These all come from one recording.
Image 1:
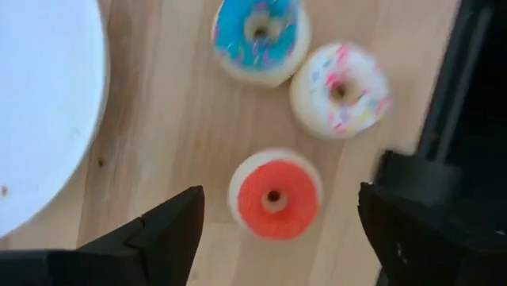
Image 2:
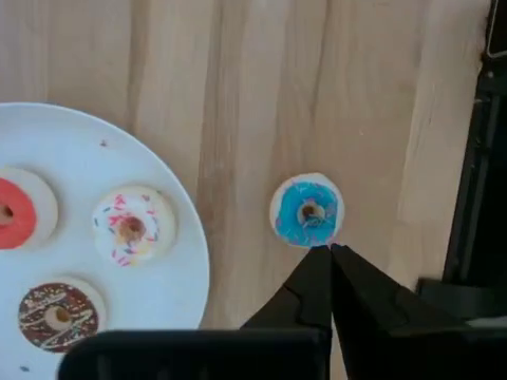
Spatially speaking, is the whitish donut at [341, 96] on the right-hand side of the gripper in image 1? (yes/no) Yes.
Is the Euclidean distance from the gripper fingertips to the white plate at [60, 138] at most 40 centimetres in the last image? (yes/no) Yes.
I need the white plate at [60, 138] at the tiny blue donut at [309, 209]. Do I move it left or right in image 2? right
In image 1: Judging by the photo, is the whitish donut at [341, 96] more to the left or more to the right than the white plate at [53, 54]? right
